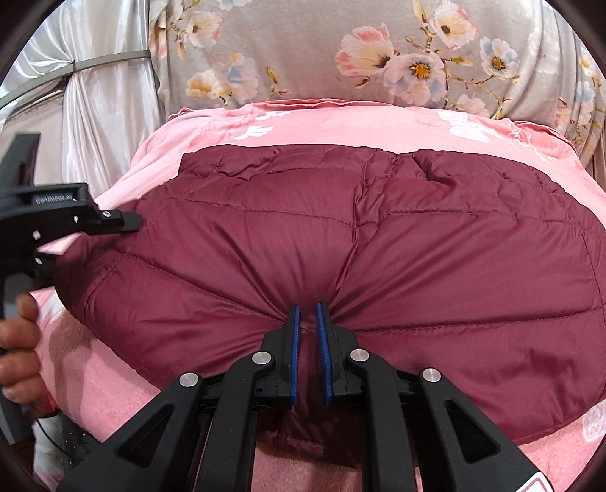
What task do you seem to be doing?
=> Folding or handling a quilted garment
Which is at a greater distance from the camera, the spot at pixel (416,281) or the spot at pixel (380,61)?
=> The spot at pixel (380,61).
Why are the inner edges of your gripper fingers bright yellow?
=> They're blue, not yellow.
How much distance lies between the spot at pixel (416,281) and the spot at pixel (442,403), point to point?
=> Approximately 6.9 centimetres.
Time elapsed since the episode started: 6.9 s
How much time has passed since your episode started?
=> 6.9 seconds have passed since the episode started.
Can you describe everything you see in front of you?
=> A dark maroon, quilted, puffy item lies on pink fabric with white patterns, and my two black gripper fingers are at its middle. Behind it is a greyish fabric printed with flowers, with shiny pale curtain-like fabric on the left. A hand holding another black device is visible at the left edge.
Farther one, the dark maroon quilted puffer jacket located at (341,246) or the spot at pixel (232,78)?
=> The spot at pixel (232,78).
